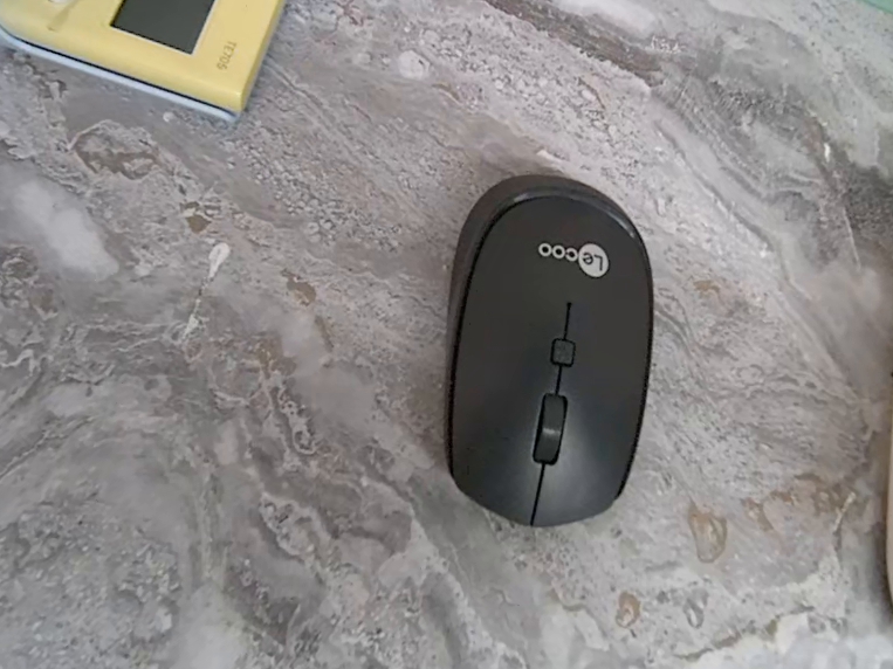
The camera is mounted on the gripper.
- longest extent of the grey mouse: 0.09 metres
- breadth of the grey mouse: 0.06 metres
